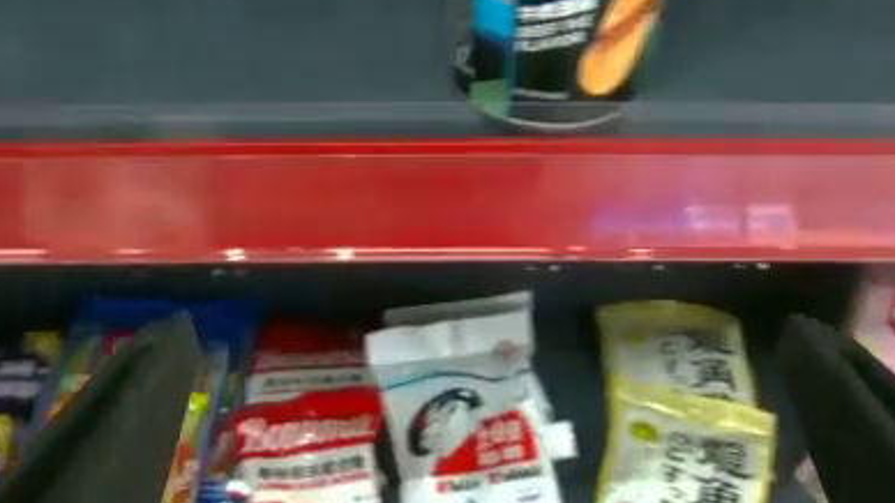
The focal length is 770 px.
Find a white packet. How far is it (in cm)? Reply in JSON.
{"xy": [464, 432], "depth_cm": 61.3}
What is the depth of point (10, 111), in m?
0.25
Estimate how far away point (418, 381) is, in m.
0.63
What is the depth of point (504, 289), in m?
0.72
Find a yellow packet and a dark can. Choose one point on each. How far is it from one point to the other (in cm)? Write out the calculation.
Yellow packet: at (683, 448), depth ≈ 62.9 cm
Dark can: at (563, 33), depth ≈ 22.1 cm
Offset in the image plane ≈ 23.6 cm
Depth offset = 62.9 - 22.1 = 40.8 cm
Total distance = √(offset in the image plane² + depth offset²) = √(23.6² + 40.8²) = 47.1 cm
